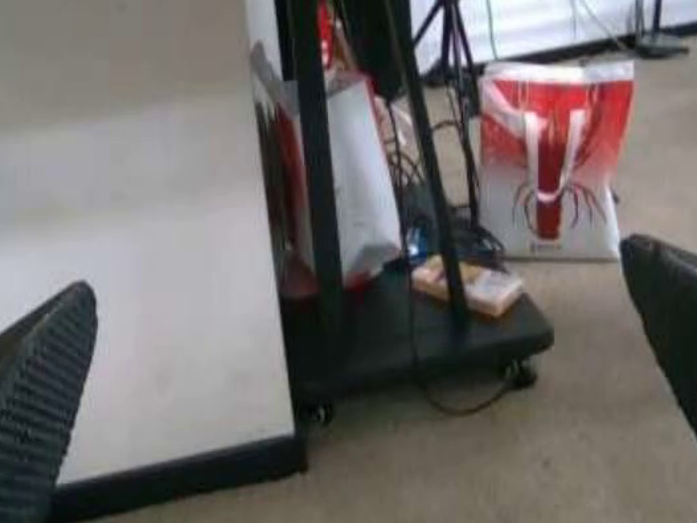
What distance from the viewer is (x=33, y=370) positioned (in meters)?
0.094

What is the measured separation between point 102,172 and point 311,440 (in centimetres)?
44.2

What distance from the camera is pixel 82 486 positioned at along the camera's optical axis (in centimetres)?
90.3

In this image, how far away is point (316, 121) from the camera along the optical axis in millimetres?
948

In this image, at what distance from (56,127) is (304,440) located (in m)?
0.477

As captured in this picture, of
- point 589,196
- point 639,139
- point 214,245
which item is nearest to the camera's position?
point 214,245

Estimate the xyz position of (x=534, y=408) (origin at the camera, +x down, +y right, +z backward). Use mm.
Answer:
(168, 284, -1014)

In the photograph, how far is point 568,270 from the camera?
136.6cm

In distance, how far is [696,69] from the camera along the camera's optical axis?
261.0cm

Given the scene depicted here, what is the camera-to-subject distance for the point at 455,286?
106.4cm

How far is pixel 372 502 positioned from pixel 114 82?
532 mm

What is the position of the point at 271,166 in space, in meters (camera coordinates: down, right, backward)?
(-0.124, -0.133, -1.125)

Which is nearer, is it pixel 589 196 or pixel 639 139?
pixel 589 196

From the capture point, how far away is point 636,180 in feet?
5.634

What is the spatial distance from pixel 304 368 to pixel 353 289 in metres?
0.220

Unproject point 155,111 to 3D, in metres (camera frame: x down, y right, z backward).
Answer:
(-0.139, -0.239, -0.785)

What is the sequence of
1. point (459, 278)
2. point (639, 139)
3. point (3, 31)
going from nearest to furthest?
1. point (3, 31)
2. point (459, 278)
3. point (639, 139)

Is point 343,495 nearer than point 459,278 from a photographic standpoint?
Yes

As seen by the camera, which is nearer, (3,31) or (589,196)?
(3,31)

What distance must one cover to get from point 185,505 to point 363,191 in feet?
1.528

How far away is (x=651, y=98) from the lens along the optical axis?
233.8cm

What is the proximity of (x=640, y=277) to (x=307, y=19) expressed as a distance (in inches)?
32.71

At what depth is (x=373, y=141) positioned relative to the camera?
1.100 metres
